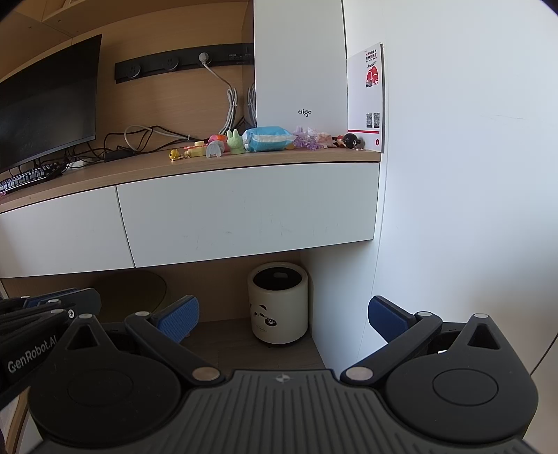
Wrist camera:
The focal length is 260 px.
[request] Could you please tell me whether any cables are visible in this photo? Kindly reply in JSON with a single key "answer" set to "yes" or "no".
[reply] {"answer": "yes"}
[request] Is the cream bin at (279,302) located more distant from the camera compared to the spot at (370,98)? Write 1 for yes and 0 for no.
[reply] 1
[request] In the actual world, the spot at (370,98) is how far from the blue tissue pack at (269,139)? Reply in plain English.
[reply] The segment joining the spot at (370,98) and the blue tissue pack at (269,139) has a length of 9.1 inches.
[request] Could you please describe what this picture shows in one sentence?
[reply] An open black gripper with blue pads faces a wood-topped desk with white drawer fronts, which holds a dark screen, a keyboard, small colourful items and a white case, with a round pale bin on the floor beneath.
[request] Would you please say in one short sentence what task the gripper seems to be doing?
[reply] The gripper is open and holding nothing, and seems to be facing or approaching a desk area, though no specific task is clear.
